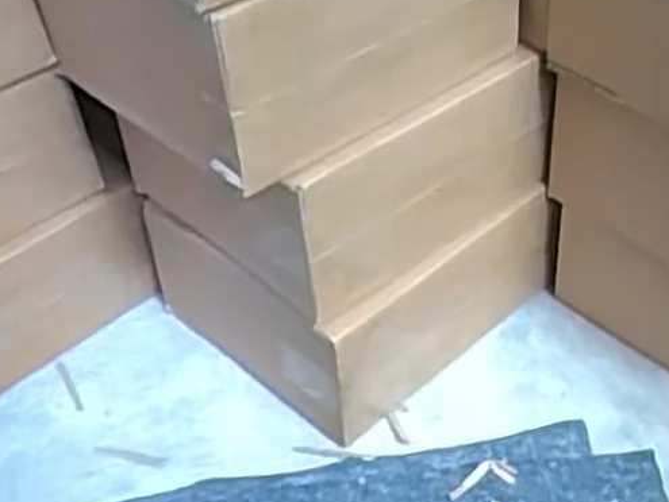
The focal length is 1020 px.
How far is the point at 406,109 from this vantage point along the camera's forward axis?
0.665m

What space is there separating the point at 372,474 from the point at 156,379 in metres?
0.203

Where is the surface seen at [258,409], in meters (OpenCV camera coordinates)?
(-0.061, 0.128, 0.828)

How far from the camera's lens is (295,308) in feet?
2.345

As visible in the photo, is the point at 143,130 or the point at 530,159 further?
the point at 530,159

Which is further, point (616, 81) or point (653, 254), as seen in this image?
point (653, 254)

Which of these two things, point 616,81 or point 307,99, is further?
point 616,81

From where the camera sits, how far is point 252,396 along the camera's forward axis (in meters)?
0.840

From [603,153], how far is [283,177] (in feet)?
0.852

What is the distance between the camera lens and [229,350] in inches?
33.75

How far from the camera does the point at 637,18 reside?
634 millimetres

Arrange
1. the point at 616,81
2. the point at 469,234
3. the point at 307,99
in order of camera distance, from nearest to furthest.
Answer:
the point at 307,99 → the point at 616,81 → the point at 469,234

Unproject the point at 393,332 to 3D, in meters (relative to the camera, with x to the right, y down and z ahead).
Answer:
(0.046, 0.064, 0.792)

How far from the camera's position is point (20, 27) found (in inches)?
28.03

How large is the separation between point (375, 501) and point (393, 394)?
0.344 ft

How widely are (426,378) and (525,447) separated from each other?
10.1 centimetres

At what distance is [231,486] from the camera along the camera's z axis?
30.20 inches

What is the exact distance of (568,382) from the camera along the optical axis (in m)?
0.819

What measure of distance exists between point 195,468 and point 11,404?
0.175m

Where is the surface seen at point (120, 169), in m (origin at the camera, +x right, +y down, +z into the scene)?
(-0.171, -0.066, 0.829)

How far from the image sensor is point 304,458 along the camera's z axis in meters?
0.781

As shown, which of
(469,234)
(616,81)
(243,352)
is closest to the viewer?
(616,81)

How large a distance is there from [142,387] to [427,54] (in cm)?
37.1
